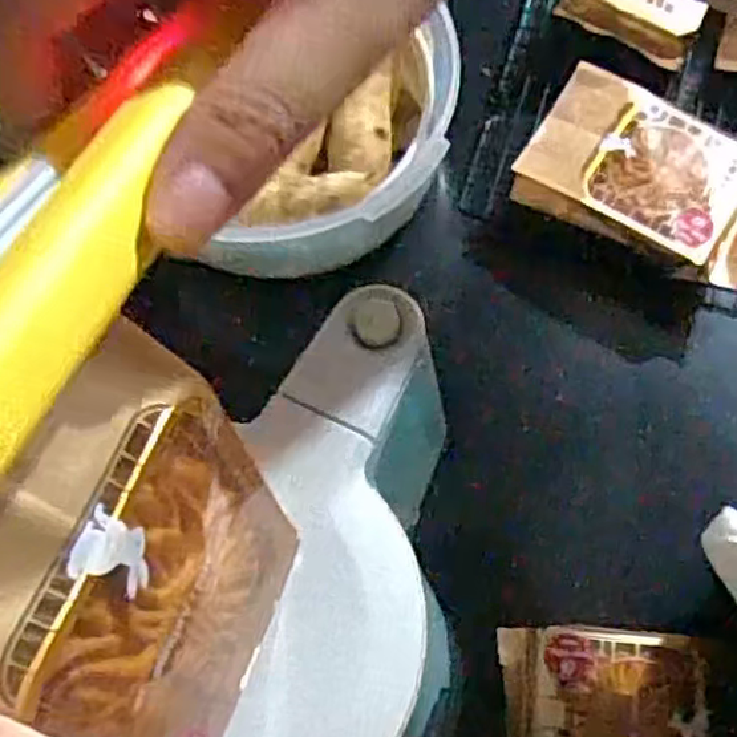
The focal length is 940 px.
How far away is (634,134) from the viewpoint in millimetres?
567

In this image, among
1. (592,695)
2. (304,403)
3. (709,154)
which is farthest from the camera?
(709,154)

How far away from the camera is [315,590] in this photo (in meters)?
0.281

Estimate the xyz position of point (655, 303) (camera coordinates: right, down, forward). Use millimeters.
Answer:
(183, -41, 582)

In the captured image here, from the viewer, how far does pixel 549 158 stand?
1.868 ft

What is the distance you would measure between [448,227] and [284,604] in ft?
1.210

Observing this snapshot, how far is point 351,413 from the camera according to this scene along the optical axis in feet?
0.977

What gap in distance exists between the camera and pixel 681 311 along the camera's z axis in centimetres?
57.6

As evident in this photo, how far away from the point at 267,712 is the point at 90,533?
0.103 m

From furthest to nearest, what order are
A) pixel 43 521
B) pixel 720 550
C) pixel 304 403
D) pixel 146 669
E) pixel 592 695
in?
1. pixel 592 695
2. pixel 720 550
3. pixel 304 403
4. pixel 146 669
5. pixel 43 521

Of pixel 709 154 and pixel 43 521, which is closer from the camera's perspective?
pixel 43 521

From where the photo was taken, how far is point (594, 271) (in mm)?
595

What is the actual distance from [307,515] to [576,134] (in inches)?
14.65

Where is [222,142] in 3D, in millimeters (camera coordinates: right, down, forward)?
(-26, -41, 182)

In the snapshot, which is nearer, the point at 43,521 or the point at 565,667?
the point at 43,521

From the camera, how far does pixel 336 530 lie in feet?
0.942

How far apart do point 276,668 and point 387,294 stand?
12.3 centimetres

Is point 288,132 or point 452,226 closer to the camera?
point 288,132

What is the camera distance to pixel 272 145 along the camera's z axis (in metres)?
0.185

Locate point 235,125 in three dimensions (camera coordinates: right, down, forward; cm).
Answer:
(-2.3, -4.4, 18.2)

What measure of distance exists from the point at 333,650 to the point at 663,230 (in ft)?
1.198

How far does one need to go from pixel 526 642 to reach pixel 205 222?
1.188 ft

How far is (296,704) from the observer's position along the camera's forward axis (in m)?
0.267
